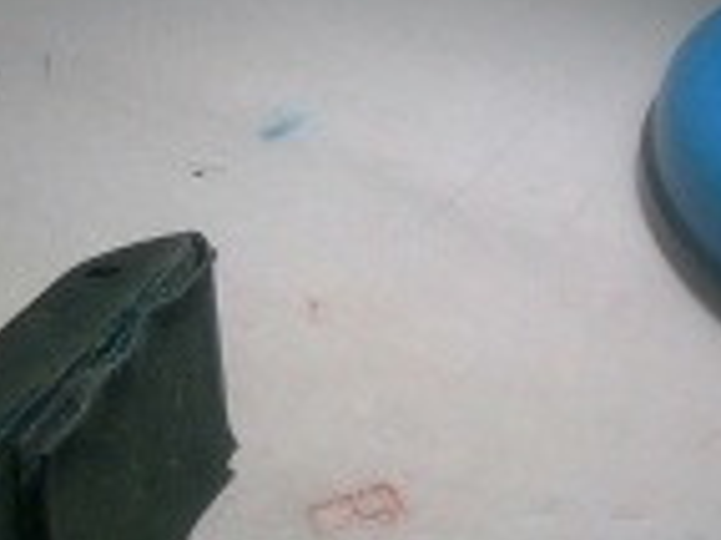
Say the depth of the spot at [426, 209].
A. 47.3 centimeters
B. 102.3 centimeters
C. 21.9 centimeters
C.
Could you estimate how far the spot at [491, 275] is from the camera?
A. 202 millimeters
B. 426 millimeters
A.
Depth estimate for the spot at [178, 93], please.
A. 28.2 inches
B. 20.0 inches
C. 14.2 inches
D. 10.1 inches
D.
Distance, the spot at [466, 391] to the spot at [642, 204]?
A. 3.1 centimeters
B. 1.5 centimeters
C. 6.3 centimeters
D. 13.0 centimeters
C.
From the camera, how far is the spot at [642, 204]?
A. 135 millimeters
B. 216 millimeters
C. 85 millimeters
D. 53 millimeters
B.
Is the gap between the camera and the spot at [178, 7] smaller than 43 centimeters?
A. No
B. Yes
B.
